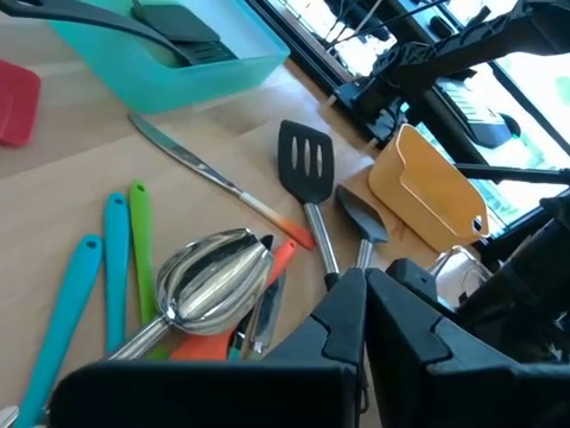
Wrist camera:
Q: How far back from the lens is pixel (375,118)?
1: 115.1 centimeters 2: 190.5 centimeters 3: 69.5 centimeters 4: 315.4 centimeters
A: 3
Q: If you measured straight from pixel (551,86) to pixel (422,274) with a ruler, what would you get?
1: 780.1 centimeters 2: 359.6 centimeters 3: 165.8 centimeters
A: 2
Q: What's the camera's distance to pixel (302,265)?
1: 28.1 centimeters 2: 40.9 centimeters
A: 2
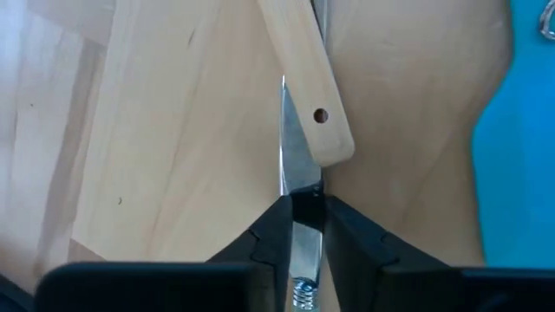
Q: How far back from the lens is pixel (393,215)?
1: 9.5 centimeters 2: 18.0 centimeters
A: 1
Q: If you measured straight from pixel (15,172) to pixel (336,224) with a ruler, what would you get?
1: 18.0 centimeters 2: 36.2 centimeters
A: 1
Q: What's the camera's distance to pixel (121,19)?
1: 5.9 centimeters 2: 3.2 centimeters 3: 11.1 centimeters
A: 3
